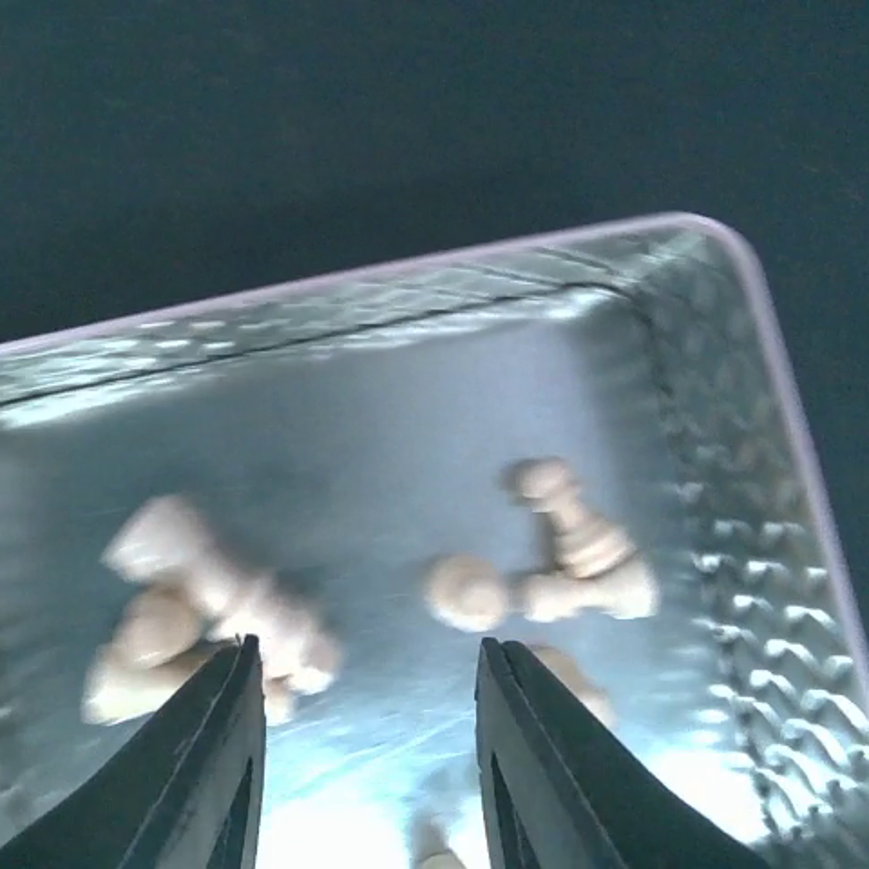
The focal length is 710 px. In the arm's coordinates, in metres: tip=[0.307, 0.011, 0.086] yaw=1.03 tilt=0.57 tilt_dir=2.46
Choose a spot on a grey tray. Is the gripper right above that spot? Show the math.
Grey tray: pixel (344, 417)
Where the gripper would land: (341, 611)
Gap right in the image: about 0.000 m
Gap up in the image: about 0.046 m
Image right, in the arm's axes = (cos(yaw), sin(yaw)) = (cos(1.03), sin(1.03)) = (0.515, 0.857)
Image up, in the arm's axes = (-sin(yaw), cos(yaw)) = (-0.857, 0.515)
Move = gap right * image right + gap up * image up = 0.000 * (0.515, 0.857) + 0.046 * (-0.857, 0.515) = (-0.039, 0.024) m
Goal = tip + move = (0.307, 0.011) + (-0.039, 0.024) = (0.268, 0.035) m
Length of the move = sqrt((-0.039)^2 + 0.024^2) = 0.046 m
Lined up (within 0.02 m)? 0.046 >= 0.02, so no
